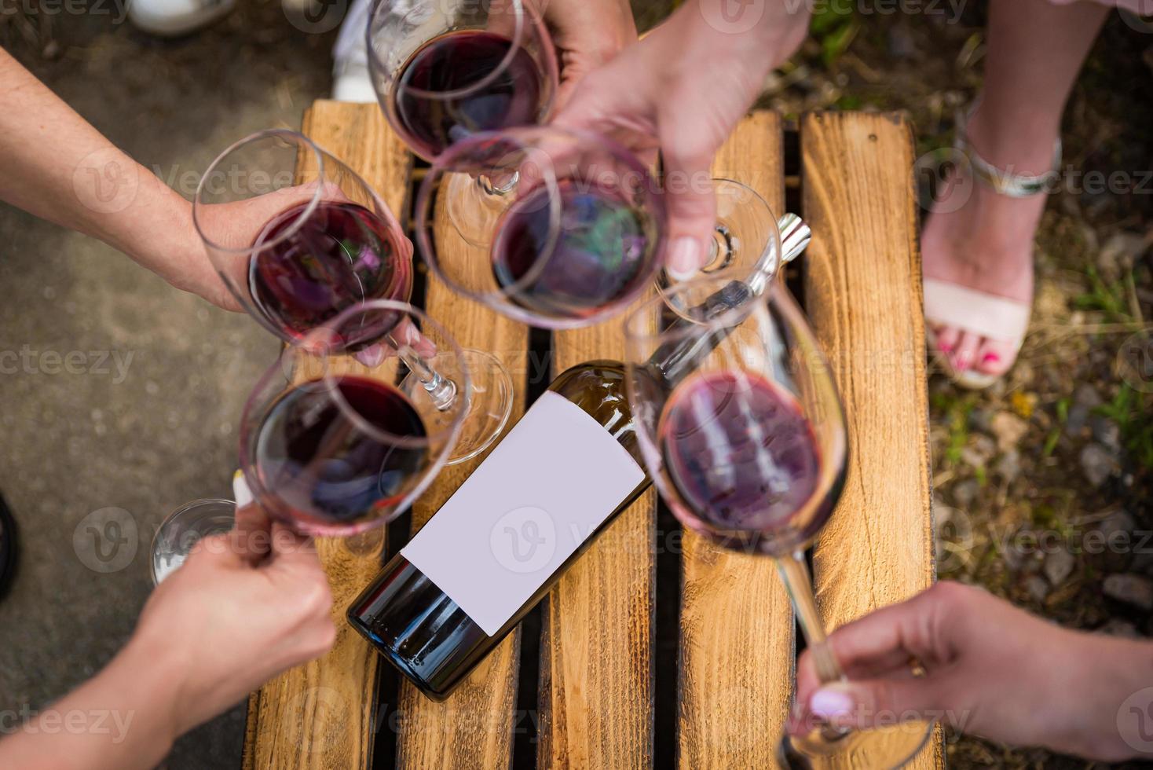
[INFO] the wine bottle seen at (520, 516) grasp width: 63 mm.
[INFO] the white sandal seen at (977, 301) width, estimated: 76 mm.
[INFO] width across the wine glass seen at (579, 226): 86 mm.
